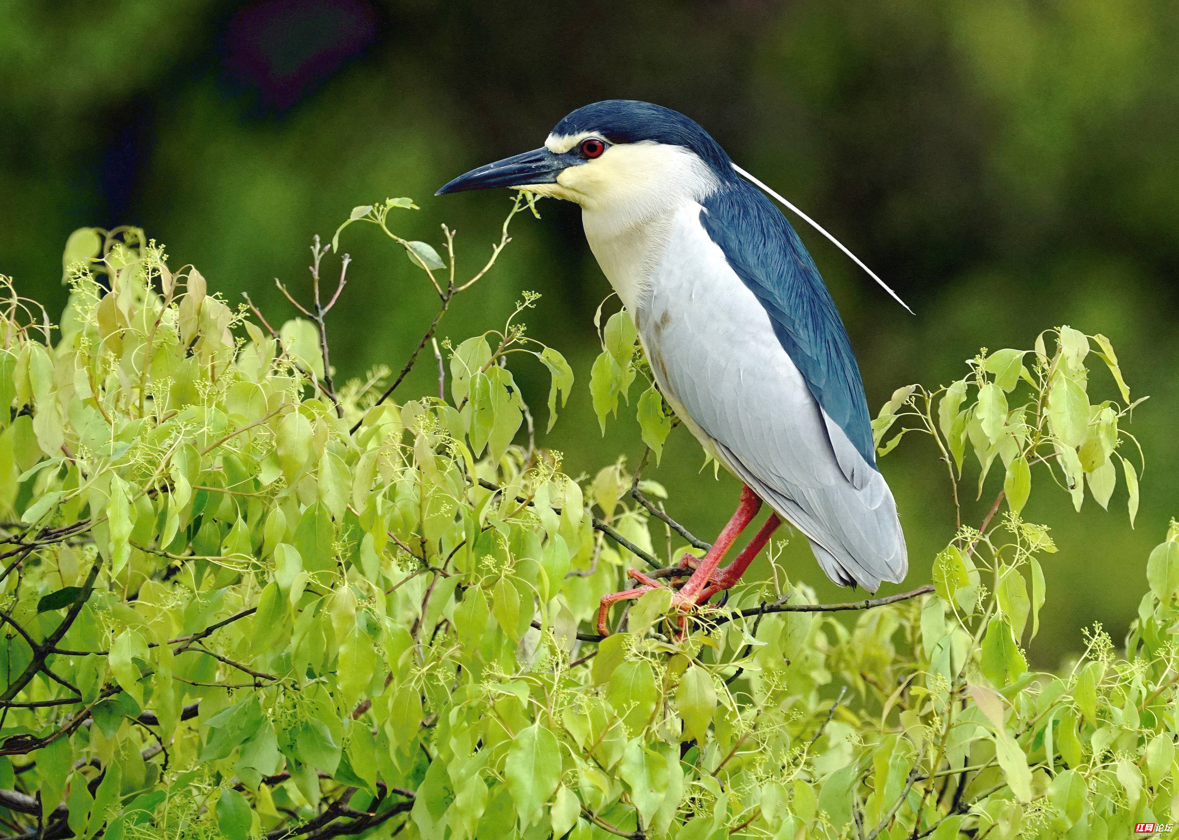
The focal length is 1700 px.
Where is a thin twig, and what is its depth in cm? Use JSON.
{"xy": [824, 607], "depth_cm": 99.2}
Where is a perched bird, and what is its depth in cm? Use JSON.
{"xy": [726, 331], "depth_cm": 117.8}
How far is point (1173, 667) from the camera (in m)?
0.926
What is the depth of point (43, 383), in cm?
90.6
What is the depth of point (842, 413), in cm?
117.6
